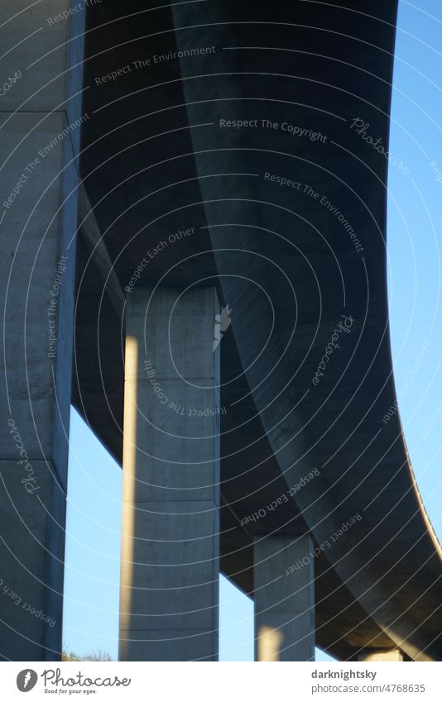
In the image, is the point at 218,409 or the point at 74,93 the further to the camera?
the point at 218,409

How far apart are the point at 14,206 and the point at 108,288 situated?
9.23m

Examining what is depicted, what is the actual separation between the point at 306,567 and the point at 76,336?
1117 cm

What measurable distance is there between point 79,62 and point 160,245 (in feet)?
20.5

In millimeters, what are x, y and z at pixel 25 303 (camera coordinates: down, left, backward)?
(-390, 1619, -9492)

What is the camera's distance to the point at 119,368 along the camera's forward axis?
22297 millimetres

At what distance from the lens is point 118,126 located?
1429 centimetres

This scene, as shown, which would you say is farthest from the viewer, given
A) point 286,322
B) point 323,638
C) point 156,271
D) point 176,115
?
point 323,638

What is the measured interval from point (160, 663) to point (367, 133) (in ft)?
36.4

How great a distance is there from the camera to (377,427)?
2739 centimetres

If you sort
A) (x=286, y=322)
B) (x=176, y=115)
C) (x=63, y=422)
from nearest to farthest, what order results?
(x=63, y=422), (x=176, y=115), (x=286, y=322)

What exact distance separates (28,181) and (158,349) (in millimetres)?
8774

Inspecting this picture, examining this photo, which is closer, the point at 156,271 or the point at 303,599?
the point at 156,271

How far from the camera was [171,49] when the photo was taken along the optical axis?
43.2 feet

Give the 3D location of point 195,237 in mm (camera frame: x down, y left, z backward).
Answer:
(-1609, 358, -16281)

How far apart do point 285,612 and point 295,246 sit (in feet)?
41.4

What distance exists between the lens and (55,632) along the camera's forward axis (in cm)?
900

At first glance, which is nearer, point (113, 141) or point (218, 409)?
point (113, 141)

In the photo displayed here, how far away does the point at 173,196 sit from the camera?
1530 cm

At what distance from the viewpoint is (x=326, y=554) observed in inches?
1259

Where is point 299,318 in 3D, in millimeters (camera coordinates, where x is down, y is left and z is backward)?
(-633, -1534, -22500)

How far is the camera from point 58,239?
952cm

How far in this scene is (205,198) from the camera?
1566 cm
